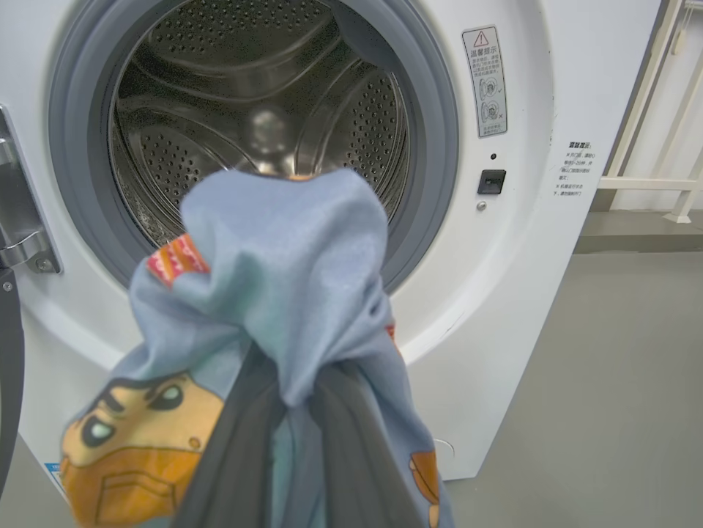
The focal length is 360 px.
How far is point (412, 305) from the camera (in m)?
0.366
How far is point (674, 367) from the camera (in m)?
0.724
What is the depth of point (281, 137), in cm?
57.6
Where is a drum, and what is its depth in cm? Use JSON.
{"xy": [257, 110], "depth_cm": 55.4}
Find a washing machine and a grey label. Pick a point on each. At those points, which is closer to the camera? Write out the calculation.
Washing machine: at (521, 293), depth: about 35.2 cm
Grey label: at (485, 81), depth: about 27.2 cm
Comparison: 27.2 < 35.2
Closer: grey label
